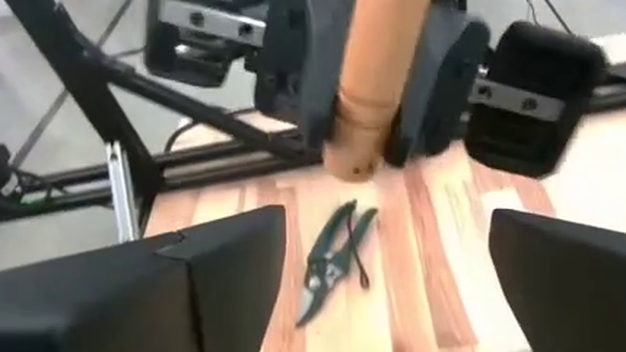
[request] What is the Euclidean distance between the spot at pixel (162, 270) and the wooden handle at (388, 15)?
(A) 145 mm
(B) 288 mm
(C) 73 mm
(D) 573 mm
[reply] C
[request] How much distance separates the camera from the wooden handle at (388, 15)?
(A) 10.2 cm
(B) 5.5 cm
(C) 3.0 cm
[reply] A
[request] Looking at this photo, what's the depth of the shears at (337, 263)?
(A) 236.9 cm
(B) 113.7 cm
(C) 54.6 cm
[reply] C
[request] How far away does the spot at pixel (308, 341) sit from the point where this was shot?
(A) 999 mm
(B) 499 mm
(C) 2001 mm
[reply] B
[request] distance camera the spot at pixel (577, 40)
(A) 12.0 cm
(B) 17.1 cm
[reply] B
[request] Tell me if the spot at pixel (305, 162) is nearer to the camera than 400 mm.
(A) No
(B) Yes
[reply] A
